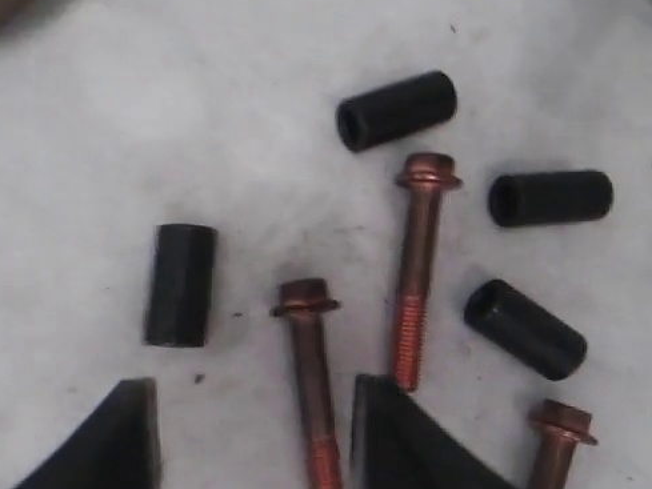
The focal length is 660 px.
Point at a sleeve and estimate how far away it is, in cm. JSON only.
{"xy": [179, 285], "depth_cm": 18.7}
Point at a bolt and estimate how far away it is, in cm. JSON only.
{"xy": [308, 403], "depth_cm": 19.4}
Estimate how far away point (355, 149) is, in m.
0.210
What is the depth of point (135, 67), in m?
0.206
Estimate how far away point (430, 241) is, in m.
0.206
